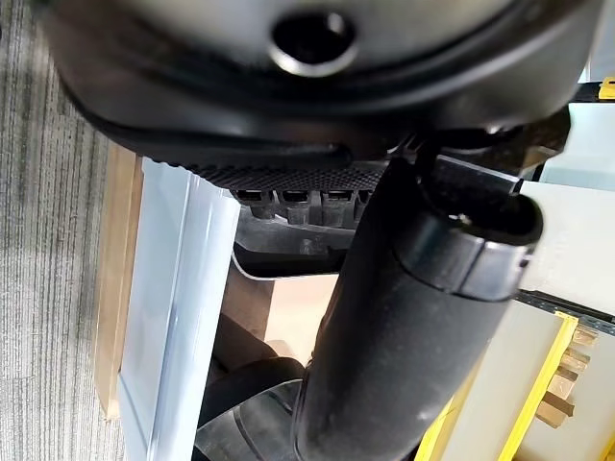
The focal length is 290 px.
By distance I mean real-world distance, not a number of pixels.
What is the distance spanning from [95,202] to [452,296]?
60.7 centimetres

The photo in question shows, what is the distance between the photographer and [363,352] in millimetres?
72

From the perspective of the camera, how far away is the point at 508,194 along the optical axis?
0.061 m

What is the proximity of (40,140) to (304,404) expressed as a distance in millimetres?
570

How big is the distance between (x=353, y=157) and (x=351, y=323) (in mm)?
40

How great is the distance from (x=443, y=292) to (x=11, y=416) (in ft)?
2.635

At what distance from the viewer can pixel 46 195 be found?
455 mm

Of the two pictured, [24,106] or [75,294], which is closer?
[24,106]

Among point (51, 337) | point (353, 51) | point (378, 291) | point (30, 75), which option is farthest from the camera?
point (51, 337)

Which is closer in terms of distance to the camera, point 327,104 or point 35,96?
point 327,104

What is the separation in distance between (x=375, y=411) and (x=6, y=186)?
60.2 cm

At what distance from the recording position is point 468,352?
2.60 inches

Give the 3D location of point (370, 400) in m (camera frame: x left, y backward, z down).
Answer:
(-0.013, -0.076, 0.041)

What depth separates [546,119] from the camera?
0.180ft

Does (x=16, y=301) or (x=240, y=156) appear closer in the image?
(x=240, y=156)

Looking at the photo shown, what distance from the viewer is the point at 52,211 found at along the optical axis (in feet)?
1.531

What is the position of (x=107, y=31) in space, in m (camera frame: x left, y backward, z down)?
(0.031, -0.042, -0.031)

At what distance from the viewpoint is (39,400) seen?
0.538 metres

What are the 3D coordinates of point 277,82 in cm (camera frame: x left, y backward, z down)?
(0.7, -4.8, -2.6)

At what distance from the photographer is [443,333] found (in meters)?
0.064

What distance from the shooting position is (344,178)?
78 mm

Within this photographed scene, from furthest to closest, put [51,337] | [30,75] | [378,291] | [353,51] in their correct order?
[51,337]
[30,75]
[378,291]
[353,51]

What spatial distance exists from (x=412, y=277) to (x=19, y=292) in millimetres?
661
